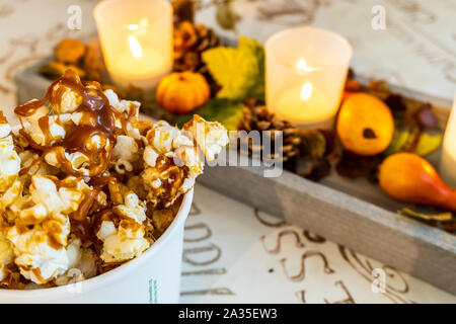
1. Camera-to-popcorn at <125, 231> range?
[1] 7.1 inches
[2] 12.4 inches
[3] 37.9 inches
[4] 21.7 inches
[2]
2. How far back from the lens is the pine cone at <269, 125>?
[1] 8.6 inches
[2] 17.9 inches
[2]
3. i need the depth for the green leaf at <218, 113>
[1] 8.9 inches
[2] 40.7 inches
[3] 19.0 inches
[3]
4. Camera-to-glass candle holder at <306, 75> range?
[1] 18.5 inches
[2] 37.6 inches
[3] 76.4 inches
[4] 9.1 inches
[1]
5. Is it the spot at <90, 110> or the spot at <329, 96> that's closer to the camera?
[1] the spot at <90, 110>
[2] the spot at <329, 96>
[1]
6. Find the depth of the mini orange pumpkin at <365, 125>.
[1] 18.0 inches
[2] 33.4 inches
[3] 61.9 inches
[1]
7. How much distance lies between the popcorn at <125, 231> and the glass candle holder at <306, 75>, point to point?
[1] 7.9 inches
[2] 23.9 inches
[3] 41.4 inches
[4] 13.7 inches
[1]
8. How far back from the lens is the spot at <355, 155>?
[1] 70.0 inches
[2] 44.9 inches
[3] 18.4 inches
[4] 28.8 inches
[3]
